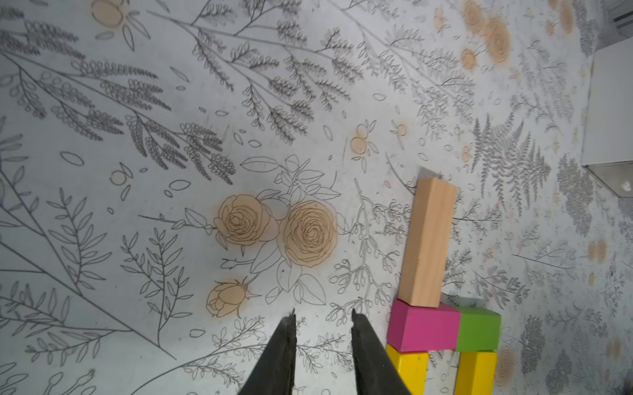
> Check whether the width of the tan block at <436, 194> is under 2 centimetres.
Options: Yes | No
No
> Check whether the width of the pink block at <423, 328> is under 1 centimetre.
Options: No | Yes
No
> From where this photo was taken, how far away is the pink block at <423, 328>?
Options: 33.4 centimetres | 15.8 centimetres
15.8 centimetres
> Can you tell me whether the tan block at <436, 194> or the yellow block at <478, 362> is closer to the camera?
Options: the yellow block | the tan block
the tan block
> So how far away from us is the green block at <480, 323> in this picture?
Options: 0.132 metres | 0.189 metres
0.189 metres
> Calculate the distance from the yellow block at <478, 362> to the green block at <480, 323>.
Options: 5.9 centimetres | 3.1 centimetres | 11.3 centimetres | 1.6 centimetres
3.1 centimetres
